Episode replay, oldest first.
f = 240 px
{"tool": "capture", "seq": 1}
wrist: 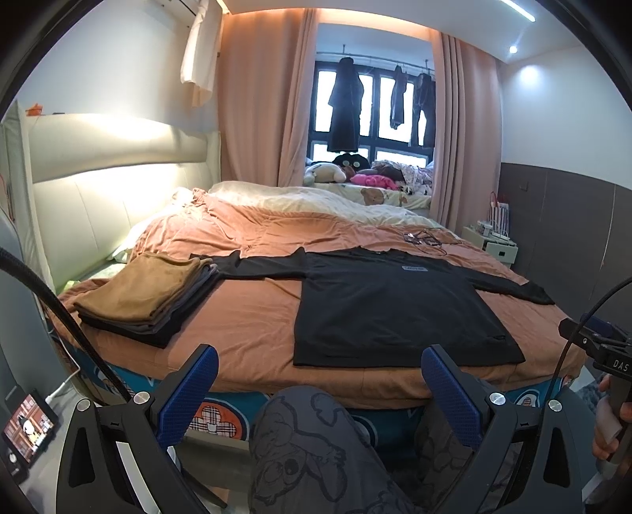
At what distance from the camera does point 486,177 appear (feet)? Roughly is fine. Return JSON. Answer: {"estimate_ft": 5}
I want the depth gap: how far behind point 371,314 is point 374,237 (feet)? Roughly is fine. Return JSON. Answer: {"estimate_ft": 2}
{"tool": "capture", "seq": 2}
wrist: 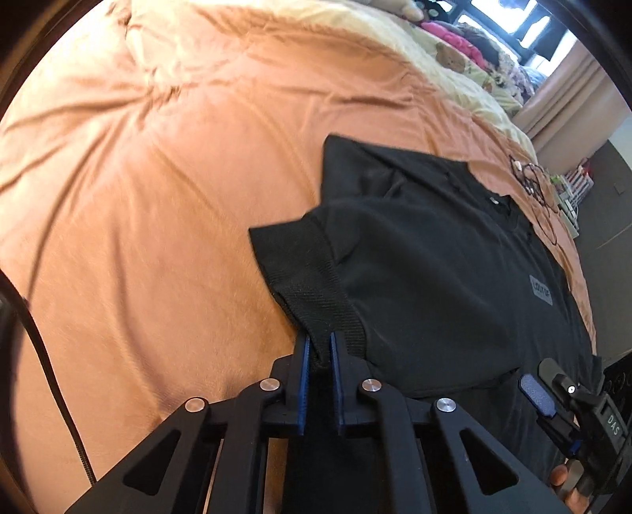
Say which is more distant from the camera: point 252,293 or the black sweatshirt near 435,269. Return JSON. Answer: {"estimate": "black sweatshirt near 435,269"}
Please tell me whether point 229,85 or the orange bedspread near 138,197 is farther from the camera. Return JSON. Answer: {"estimate": "point 229,85"}
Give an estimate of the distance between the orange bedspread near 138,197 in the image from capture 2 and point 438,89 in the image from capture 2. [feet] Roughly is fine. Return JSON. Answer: {"estimate_ft": 2}
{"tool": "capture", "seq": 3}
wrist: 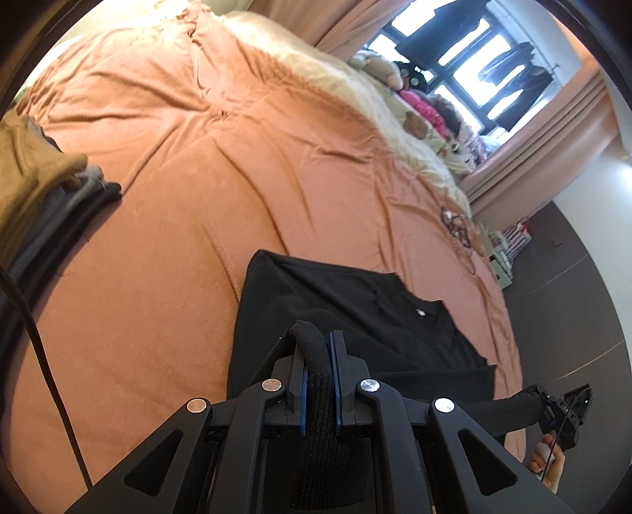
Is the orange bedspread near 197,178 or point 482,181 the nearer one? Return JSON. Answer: {"estimate": "orange bedspread near 197,178"}
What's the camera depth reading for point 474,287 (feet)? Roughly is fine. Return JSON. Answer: {"estimate_ft": 2}
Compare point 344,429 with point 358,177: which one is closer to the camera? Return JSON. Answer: {"estimate": "point 344,429"}
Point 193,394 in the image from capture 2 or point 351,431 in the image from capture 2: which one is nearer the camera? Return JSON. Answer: {"estimate": "point 351,431 in the image from capture 2"}
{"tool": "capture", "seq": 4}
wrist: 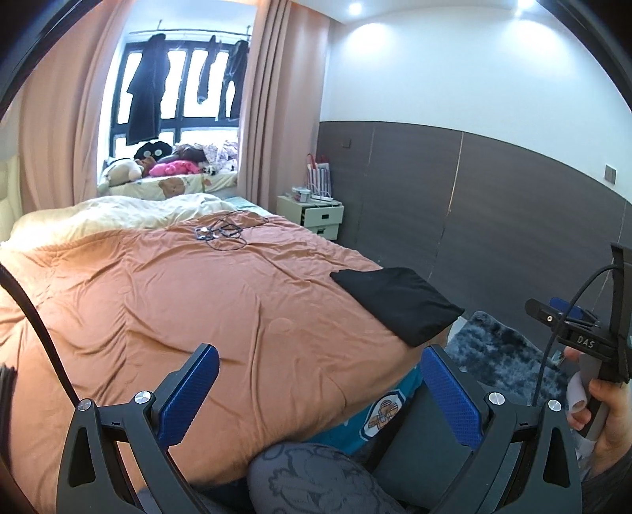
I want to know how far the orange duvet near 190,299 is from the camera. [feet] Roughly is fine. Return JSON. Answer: {"estimate_ft": 2}
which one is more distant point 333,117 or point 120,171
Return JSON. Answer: {"estimate": "point 333,117"}
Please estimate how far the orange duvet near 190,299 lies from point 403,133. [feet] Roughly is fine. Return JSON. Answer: {"estimate_ft": 5}
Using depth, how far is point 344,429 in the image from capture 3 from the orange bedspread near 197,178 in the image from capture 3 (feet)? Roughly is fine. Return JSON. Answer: {"estimate_ft": 1}
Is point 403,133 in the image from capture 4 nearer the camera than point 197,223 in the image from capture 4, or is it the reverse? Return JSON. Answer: {"estimate": "point 197,223 in the image from capture 4"}
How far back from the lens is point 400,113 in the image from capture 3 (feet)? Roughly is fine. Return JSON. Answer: {"estimate_ft": 4}
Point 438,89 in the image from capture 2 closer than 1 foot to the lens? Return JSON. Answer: {"estimate": false}
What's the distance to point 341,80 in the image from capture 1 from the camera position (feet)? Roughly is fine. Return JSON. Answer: {"estimate_ft": 6}
